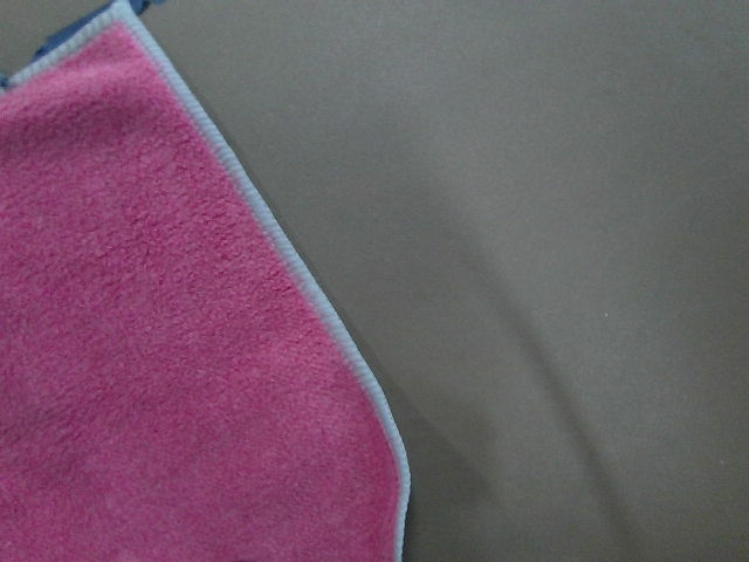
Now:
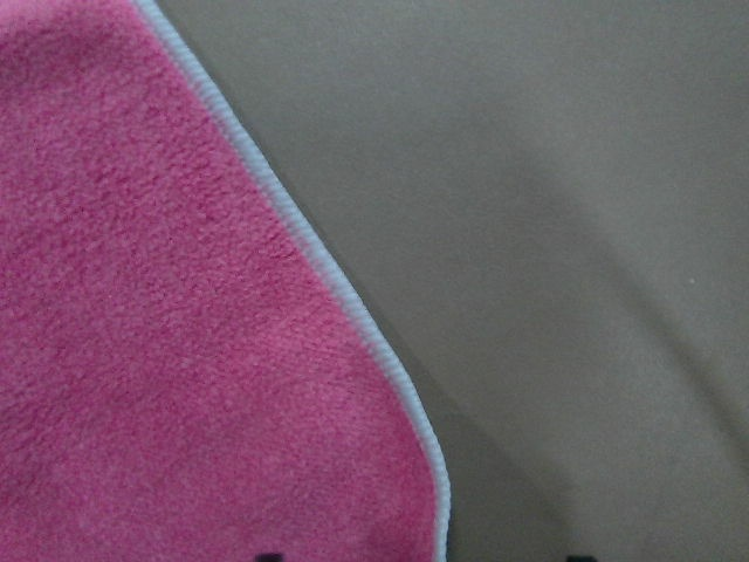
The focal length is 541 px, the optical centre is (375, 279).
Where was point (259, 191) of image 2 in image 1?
[264, 236]
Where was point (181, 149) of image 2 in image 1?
[203, 201]
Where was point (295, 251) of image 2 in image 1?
[292, 285]
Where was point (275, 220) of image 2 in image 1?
[277, 260]
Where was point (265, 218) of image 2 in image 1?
[269, 258]
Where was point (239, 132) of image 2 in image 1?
[250, 189]
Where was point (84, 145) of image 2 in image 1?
[123, 195]
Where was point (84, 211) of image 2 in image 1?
[121, 248]
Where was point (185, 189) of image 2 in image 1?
[205, 233]
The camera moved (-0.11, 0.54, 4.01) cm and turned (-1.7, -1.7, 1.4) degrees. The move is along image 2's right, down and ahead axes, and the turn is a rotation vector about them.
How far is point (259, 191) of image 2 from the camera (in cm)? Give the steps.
In image 1: (264, 236)
Lens distortion: small
With the camera's turn undone = (264, 236) rotated by (1.7, 1.7, -1.4) degrees = (279, 223)
Disparity in y = 223 - 191 = 32 px
Pixels from centre = 223 - 279 = -56 px
Depth = (focal length * move down - pixels from centre * move ahead) / disparity = (541 * 0.54 - (-56) * 4.01) / 32 = (292.14 - (-224.56)) / 32 = 516.7 / 32 = 16.1 cm
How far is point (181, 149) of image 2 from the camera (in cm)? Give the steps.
In image 1: (203, 201)
Lens distortion: small
With the camera's turn undone = (203, 201) rotated by (1.7, 1.7, -1.4) degrees = (218, 189)
Disparity in y = 189 - 149 = 40 px
Pixels from centre = 189 - 279 = -90 px
Depth = (focal length * move down - pixels from centre * move ahead) / disparity = (541 * 0.54 - (-90) * 4.01) / 40 = (292.14 - (-360.9)) / 40 = 653.04 / 40 = 16.3 cm
